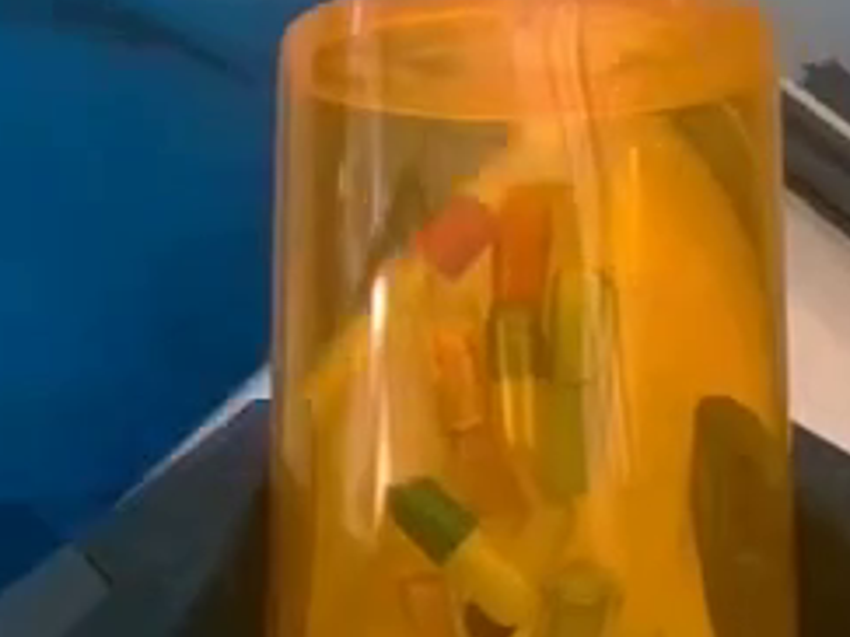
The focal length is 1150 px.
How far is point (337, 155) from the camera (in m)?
0.087
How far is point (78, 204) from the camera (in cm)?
30.3
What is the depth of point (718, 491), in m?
0.081
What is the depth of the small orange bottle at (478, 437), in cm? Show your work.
Real span ≈ 3.8 cm
Edge pixels: (274, 437), (788, 437)
Span in the image = 788 - 274 = 514 px
Depth = focal length × real span / span in the image = 1150 × 3.8 / 514 = 8.5 cm
